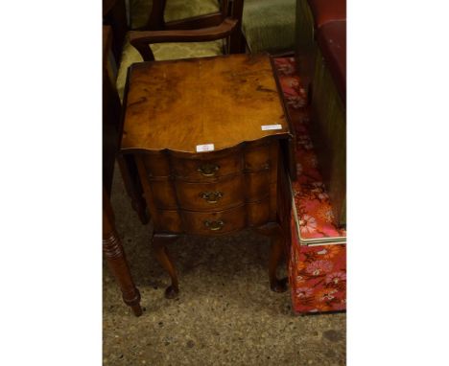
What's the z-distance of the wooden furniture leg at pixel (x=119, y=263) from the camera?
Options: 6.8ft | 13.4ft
6.8ft
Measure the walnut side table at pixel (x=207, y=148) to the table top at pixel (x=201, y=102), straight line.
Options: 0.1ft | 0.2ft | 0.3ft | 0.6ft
0.6ft
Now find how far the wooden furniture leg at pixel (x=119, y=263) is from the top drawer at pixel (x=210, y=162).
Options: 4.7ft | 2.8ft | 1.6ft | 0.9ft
1.6ft
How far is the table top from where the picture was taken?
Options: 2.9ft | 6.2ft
6.2ft
